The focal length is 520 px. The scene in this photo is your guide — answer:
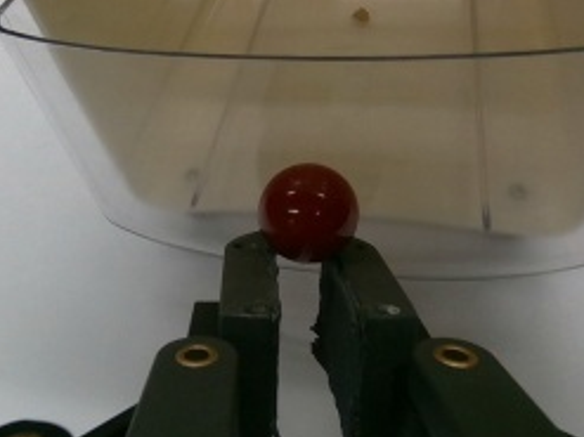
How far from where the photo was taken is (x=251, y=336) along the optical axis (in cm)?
7.3

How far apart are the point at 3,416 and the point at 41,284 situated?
4.3cm

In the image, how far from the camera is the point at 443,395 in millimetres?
63

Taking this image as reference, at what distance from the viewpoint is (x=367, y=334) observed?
0.240 ft

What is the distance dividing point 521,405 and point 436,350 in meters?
0.013

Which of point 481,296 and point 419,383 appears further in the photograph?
point 481,296

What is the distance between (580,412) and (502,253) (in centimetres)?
4.5

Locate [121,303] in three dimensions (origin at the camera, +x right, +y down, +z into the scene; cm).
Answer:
(-5.4, 2.7, 15.8)

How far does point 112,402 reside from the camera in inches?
5.49

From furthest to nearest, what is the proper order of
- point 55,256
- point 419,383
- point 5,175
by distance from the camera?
point 5,175
point 55,256
point 419,383

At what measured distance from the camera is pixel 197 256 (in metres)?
0.165

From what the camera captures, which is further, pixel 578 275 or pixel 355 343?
pixel 578 275

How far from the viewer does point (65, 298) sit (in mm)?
161

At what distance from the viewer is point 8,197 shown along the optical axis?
0.619 feet

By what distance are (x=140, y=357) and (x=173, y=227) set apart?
0.045 meters

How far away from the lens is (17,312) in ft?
0.522

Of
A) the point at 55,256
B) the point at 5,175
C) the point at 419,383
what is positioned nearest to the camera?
the point at 419,383

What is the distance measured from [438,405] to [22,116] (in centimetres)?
21.2

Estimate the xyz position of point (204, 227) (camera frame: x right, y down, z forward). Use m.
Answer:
(-0.029, 0.003, 0.169)

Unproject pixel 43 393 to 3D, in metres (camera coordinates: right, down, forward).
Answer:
(-0.073, 0.051, 0.143)

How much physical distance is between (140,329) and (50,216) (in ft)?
0.201

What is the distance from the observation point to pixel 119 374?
14.4 centimetres

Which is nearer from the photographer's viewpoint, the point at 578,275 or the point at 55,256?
the point at 578,275
